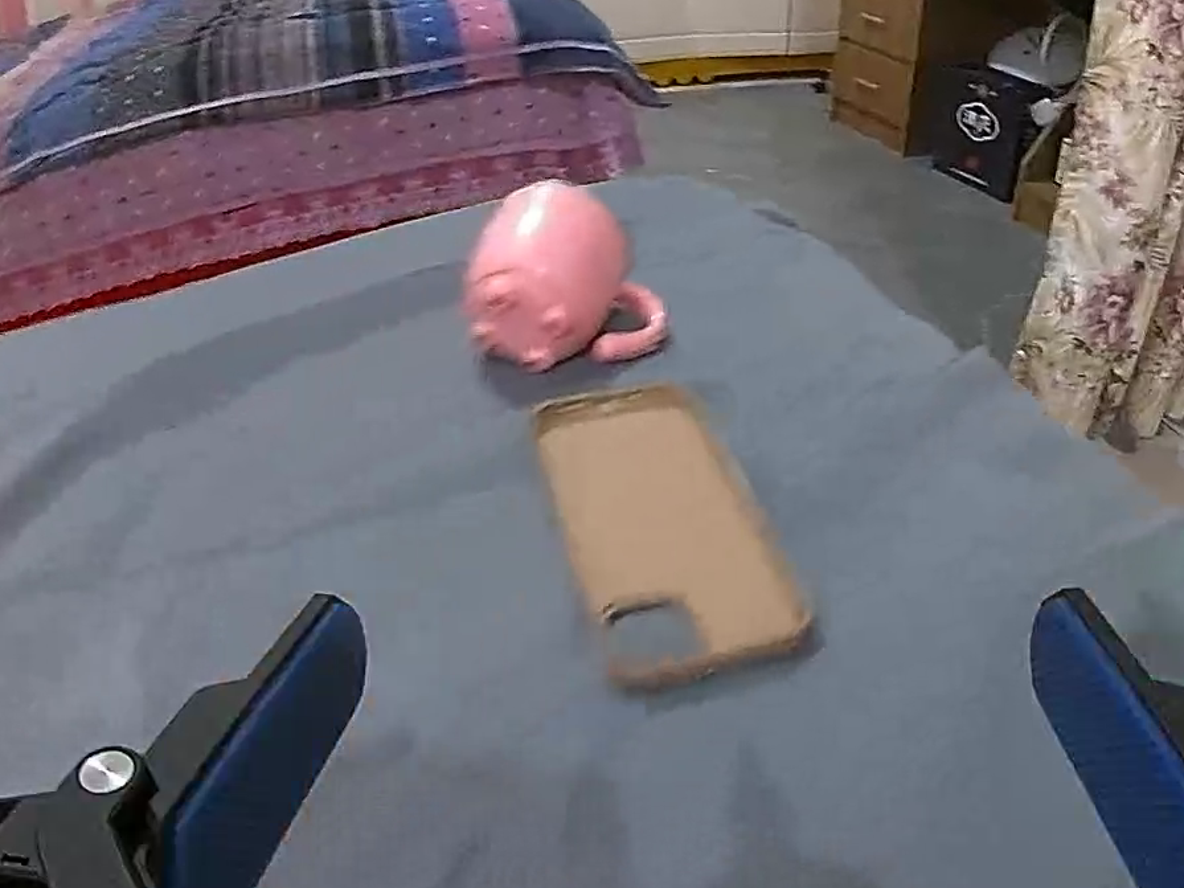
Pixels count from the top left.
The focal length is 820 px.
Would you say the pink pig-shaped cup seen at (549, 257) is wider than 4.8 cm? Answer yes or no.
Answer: yes
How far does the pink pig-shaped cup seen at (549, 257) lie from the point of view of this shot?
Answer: 37.9 cm
